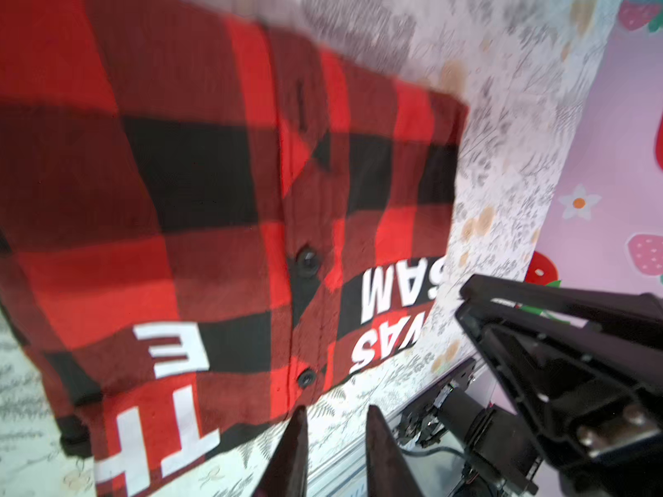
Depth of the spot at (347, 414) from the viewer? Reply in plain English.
Roughly 30.7cm from the viewpoint.
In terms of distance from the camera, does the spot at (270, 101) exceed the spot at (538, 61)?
nope
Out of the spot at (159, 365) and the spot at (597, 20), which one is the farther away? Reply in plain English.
It's the spot at (597, 20).
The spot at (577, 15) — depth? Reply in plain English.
The depth is 32.9cm.
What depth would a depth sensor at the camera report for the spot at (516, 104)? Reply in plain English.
I'd estimate 31.3cm.
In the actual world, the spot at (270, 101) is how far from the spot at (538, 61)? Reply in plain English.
About 35.4cm.
